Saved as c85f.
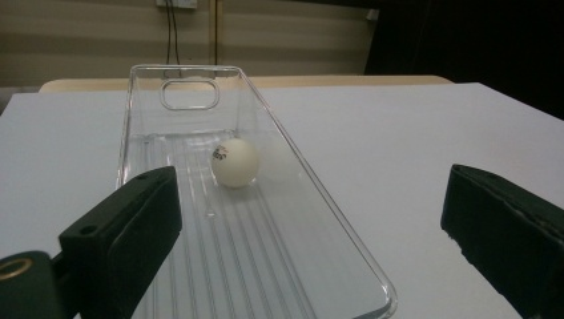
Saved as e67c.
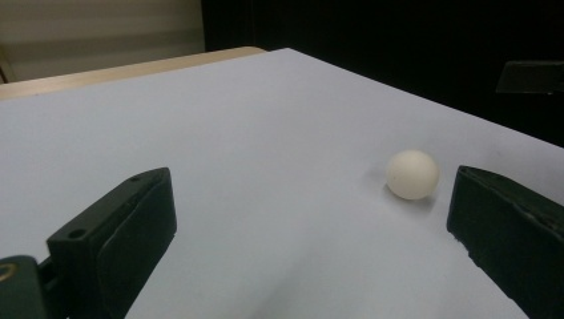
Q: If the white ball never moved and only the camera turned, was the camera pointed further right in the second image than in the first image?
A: no
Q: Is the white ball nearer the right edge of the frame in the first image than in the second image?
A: no
